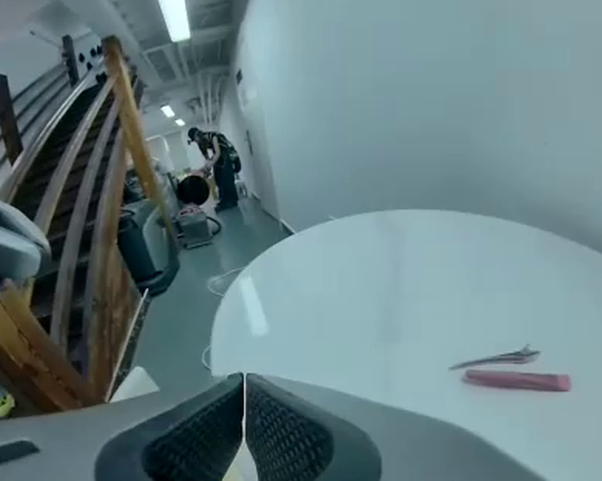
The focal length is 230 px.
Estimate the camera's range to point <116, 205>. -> Roughly 133.5 cm
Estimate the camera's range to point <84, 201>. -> Roughly 80.4 cm
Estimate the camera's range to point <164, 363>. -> Roughly 101.3 cm
